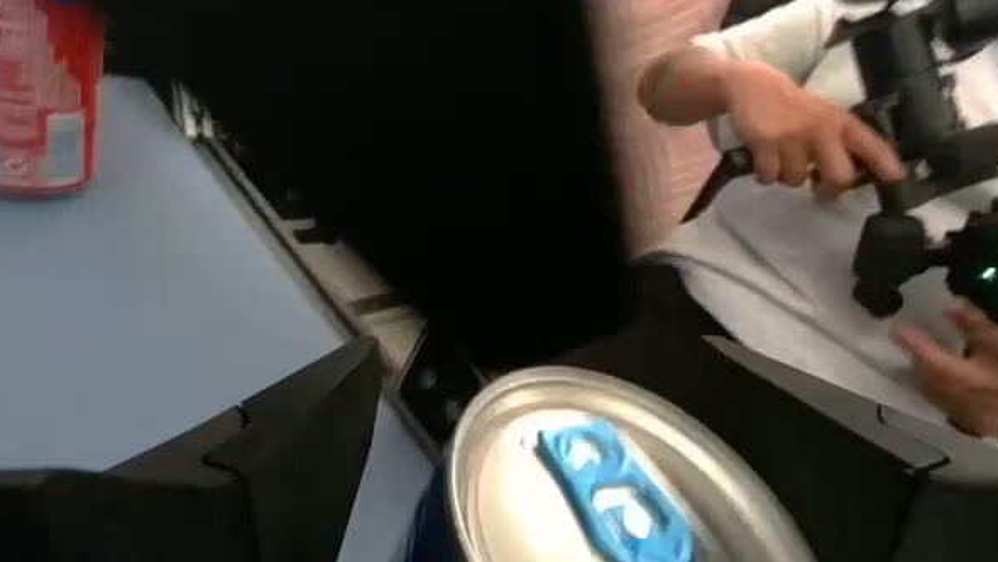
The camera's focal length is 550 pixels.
How far are the gripper fingertips from the can seen at (21, 33)?
[A] 389 mm [B] 277 mm
[B] 277 mm

